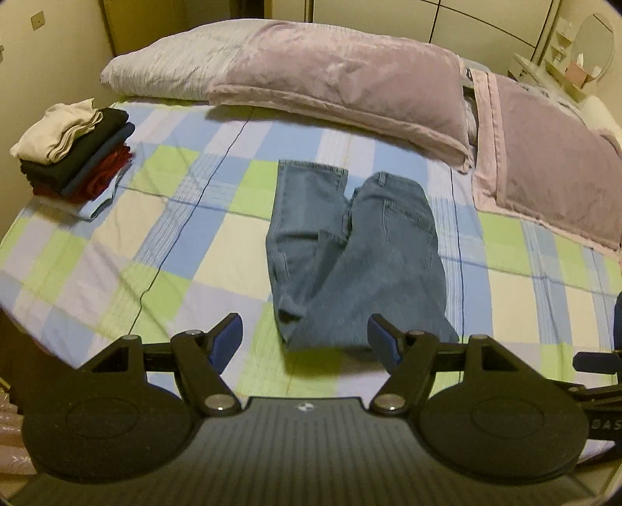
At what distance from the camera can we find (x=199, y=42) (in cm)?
82.6

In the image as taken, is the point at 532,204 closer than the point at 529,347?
No

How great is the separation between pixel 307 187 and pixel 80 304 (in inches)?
21.84

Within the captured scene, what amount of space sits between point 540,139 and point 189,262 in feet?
3.256

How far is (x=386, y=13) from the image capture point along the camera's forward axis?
1.515m

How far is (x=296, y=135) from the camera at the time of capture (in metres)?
0.737

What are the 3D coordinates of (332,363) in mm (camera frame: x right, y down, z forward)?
(46, 184, 433)

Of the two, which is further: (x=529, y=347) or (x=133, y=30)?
(x=133, y=30)

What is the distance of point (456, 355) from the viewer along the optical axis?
8.6 cm

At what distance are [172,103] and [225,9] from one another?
9.683ft

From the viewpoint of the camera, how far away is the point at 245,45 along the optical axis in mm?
739

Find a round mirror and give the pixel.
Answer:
(583,51)

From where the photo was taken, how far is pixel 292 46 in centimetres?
69.0

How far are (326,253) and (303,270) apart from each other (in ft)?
0.206

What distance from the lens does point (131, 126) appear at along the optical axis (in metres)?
0.614

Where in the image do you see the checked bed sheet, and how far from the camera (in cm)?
(156, 249), 53.4 cm

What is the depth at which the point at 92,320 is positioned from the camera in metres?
0.431

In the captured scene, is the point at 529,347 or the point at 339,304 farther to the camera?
the point at 529,347

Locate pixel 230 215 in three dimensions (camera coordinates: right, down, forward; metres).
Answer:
(-0.154, -0.066, 0.596)
